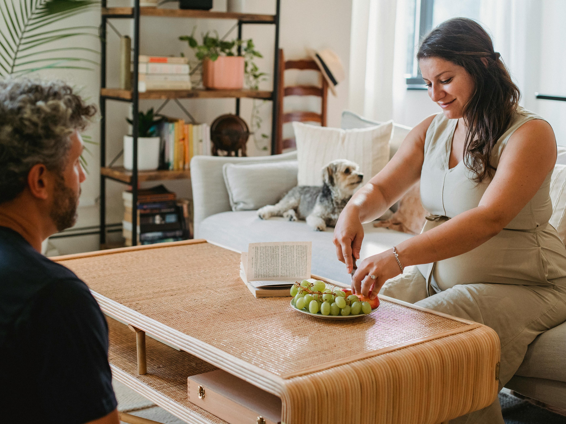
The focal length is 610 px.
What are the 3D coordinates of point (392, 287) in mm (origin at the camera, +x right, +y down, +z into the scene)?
(326, 225, 1827)

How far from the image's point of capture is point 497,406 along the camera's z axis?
5.00 feet

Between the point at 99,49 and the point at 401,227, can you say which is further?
the point at 99,49

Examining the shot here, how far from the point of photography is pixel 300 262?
1719mm

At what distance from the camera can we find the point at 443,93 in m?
1.68

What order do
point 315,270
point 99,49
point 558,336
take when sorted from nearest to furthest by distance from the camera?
point 558,336 → point 315,270 → point 99,49

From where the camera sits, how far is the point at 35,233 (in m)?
0.87

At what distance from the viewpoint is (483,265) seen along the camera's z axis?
1672 mm

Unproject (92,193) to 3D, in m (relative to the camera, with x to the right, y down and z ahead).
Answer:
(-1.18, -0.11, 3.80)

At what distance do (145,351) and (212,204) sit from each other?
157cm

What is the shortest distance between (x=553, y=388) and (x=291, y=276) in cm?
75

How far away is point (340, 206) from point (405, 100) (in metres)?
1.79

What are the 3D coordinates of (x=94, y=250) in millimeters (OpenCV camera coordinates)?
(-1219, 251, 3999)

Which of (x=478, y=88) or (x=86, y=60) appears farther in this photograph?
(x=86, y=60)

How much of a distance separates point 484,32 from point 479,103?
0.19 m

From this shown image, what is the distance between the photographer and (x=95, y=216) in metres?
3.84

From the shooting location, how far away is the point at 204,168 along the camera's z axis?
10.0ft

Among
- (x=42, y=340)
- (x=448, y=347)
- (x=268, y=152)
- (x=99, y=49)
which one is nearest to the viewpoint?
(x=42, y=340)

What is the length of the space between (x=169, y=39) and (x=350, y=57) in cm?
143

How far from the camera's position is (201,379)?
140 centimetres

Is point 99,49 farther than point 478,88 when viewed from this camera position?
Yes

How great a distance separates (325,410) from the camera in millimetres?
1115

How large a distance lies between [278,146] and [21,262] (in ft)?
11.2
